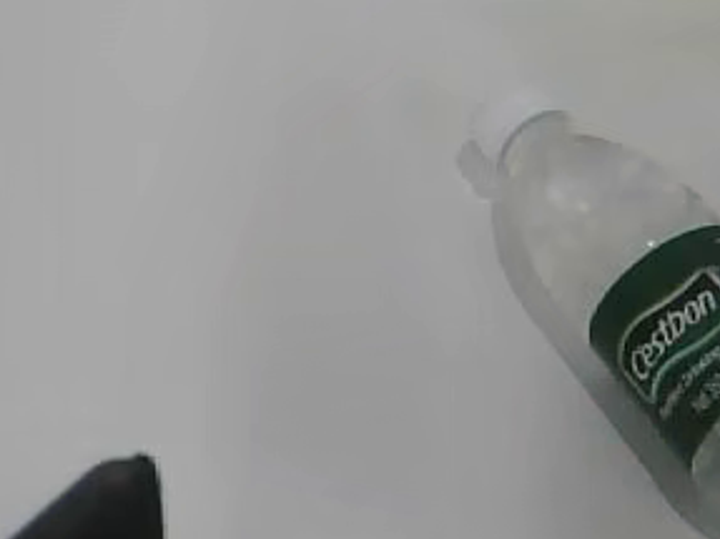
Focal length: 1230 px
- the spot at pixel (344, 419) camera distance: 15.9 inches.
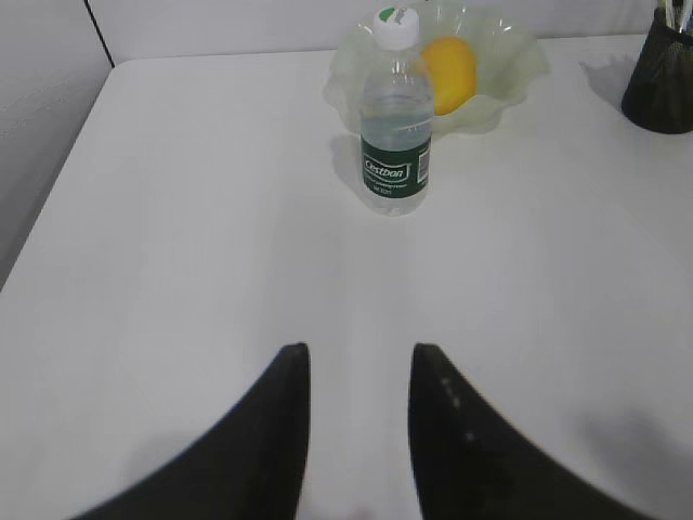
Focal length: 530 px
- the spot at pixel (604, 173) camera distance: 19.6 inches.
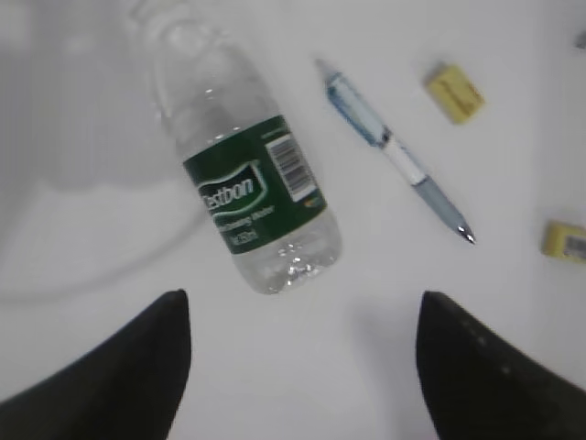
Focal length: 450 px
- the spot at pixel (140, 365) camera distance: 3.4 inches.
